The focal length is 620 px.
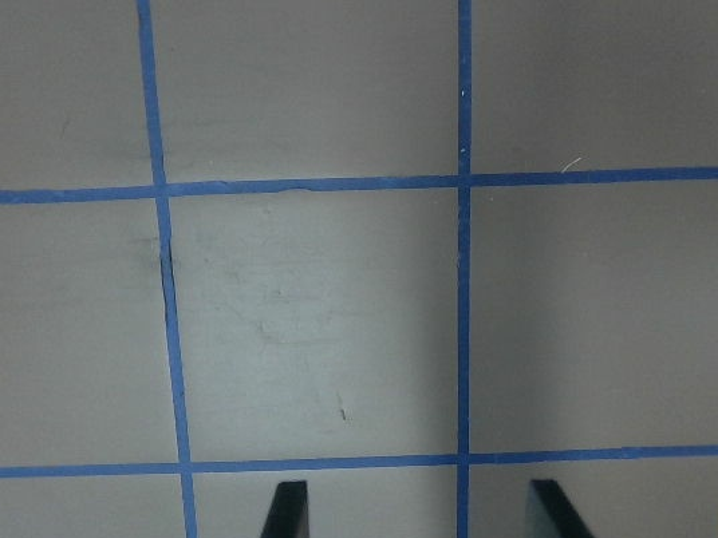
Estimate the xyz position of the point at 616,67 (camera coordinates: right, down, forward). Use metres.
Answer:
(0.199, -0.155, 0.479)

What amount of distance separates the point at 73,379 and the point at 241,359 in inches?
5.64

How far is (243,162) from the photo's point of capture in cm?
49.2

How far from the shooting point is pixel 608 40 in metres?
0.475

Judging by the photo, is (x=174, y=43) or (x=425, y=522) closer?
(x=174, y=43)

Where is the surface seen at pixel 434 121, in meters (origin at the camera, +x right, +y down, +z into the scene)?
(0.059, -0.115, 0.486)

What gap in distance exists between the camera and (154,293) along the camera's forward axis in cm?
51.0

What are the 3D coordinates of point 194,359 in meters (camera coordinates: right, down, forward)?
(-0.137, 0.076, 0.519)

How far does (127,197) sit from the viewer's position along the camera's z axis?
0.497 metres

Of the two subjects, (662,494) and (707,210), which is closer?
(707,210)

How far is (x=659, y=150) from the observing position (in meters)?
0.488

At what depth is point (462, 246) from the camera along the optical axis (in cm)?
50.2

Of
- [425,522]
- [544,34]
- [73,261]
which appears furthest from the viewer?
[425,522]

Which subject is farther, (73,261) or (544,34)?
(73,261)

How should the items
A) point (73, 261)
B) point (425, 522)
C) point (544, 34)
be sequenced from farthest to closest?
point (425, 522) → point (73, 261) → point (544, 34)

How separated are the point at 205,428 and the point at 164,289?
12.5cm

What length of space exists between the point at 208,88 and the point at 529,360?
1.113 feet

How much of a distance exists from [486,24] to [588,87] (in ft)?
0.304

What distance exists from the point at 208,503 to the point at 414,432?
19.2cm

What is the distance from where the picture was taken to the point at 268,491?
0.538m

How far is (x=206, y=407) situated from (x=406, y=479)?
0.601 ft

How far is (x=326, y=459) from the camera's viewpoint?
0.533 metres

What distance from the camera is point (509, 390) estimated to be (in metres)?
0.521
